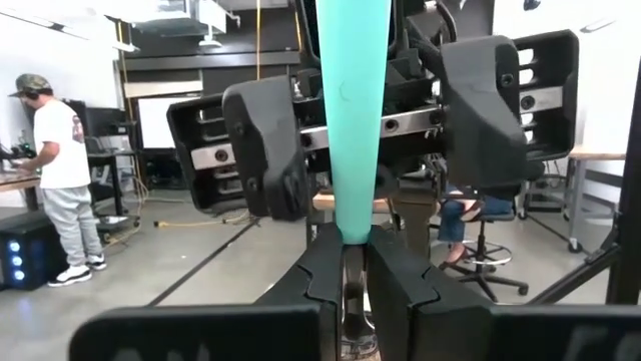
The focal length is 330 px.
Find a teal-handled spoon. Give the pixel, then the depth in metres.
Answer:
(347,120), 0.076 metres

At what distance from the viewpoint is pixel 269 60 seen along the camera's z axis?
4.828 m

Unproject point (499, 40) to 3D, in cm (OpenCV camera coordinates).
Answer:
(6.9, -5.6, 12.6)

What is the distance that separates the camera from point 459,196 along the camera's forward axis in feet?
7.016

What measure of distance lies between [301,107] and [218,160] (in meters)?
0.047

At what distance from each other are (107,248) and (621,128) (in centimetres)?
553.2

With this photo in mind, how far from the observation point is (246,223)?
4.111m

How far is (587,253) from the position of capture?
3.072 meters

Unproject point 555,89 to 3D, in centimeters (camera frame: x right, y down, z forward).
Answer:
(10.3, -4.2, 14.3)

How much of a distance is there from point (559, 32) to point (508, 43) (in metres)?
0.033

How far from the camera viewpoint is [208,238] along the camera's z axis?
3610mm

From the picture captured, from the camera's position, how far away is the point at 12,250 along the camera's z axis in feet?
8.001

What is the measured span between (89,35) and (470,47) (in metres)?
5.329

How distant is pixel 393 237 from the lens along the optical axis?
0.314 feet

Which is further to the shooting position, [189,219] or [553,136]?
[189,219]

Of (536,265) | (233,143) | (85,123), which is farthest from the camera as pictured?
(85,123)

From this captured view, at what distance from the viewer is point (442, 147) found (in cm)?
15.5

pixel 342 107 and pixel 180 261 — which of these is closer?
pixel 342 107
